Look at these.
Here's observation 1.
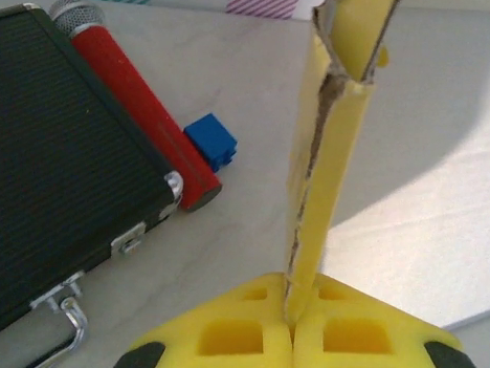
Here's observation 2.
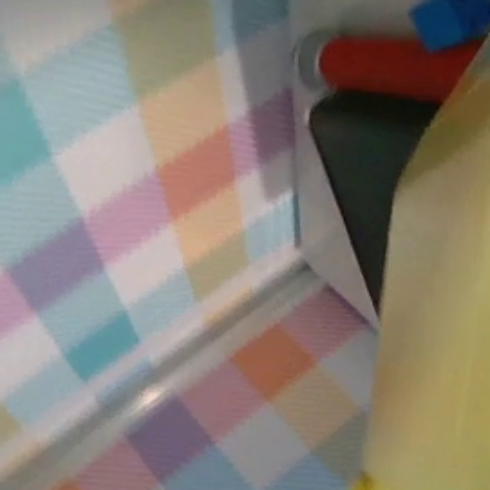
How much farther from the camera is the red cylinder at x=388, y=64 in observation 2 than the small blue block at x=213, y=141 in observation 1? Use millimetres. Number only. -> 157
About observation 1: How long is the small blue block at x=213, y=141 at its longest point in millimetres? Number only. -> 48
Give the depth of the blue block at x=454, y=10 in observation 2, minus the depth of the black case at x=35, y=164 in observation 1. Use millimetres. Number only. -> 178
